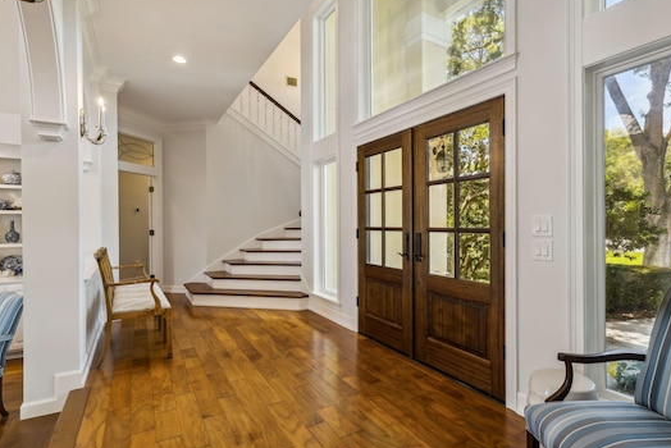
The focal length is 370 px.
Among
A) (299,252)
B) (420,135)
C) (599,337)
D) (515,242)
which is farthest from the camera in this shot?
(299,252)

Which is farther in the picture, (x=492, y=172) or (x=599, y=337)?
(x=492, y=172)

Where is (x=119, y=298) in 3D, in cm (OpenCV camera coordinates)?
(-198, 70, 358)

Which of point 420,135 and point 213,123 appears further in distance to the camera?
point 213,123

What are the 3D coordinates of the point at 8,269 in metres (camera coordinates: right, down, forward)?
(-3.29, 0.47, 4.00)

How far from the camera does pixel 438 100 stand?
2.80 meters

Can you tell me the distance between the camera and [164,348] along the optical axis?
3.47 m

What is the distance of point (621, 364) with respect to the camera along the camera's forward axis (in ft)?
5.97

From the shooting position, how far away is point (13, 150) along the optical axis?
398 centimetres

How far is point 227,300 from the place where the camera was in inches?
204

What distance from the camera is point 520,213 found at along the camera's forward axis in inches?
86.4

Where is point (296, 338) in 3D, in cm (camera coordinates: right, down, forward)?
(-38, 115, 374)

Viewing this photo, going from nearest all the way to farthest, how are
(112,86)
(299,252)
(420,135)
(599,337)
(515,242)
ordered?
(599,337) < (515,242) < (420,135) < (112,86) < (299,252)

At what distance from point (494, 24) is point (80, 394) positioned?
376cm

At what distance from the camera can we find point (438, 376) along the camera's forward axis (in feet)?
8.92

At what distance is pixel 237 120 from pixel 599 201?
598 cm

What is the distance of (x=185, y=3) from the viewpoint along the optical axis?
117 inches

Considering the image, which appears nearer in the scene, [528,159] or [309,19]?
[528,159]

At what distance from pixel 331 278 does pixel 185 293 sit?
9.63ft

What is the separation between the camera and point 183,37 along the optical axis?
11.5 feet

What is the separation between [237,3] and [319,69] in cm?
203

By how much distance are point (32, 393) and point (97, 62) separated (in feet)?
10.5

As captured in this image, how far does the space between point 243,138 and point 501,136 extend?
524cm
